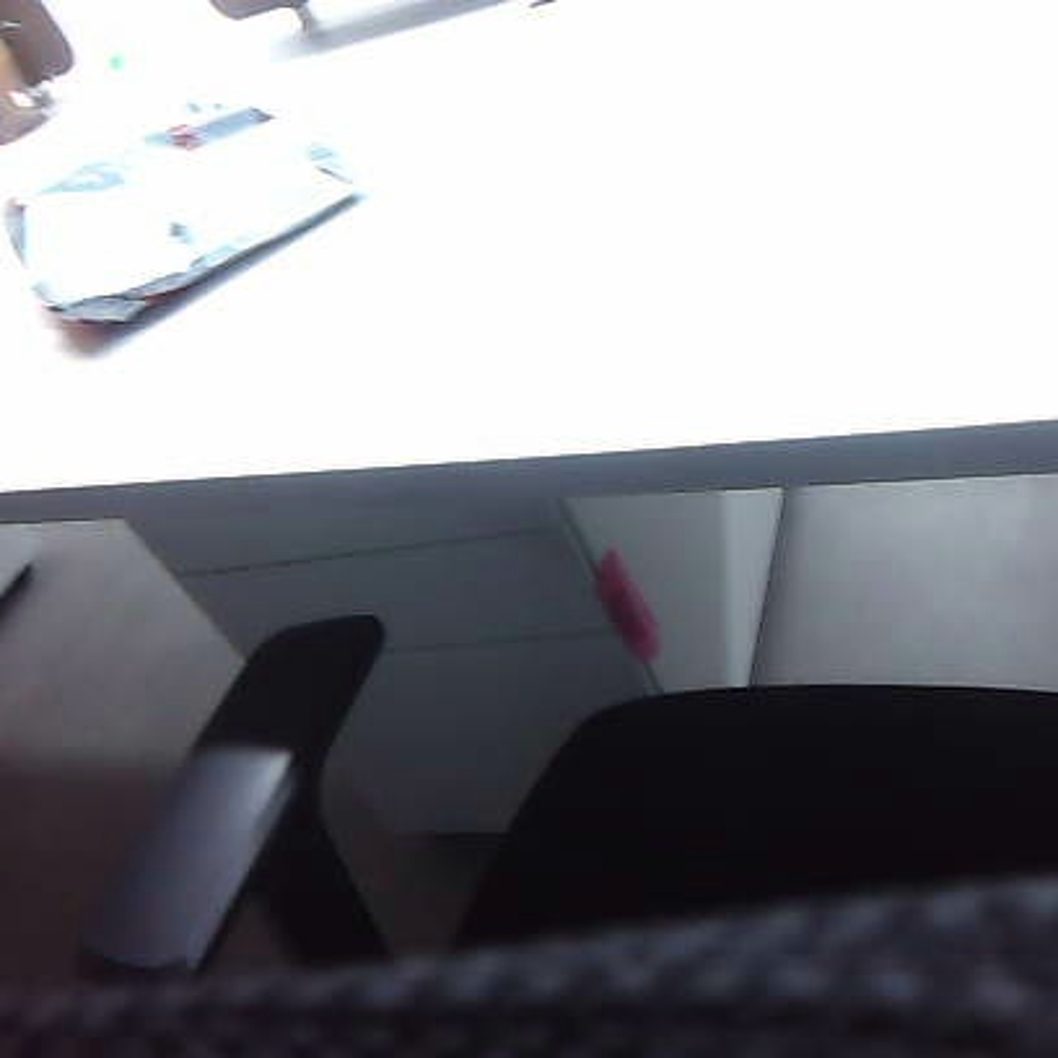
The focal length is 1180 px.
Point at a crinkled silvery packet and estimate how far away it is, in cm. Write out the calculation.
Pixel: (180, 211)
Edge pixels: (30, 278), (306, 140)
Span in pixels = sqrt((306 - 30)^2 + (278 - 140)^2) = 309 px
Actual span ≈ 21.2 cm
Depth = focal length * actual span / span in pixels = 1180 * 21.2 / 309 = 81.0 cm
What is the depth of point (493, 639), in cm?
110.4
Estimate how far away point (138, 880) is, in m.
0.600
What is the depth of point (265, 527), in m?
1.075
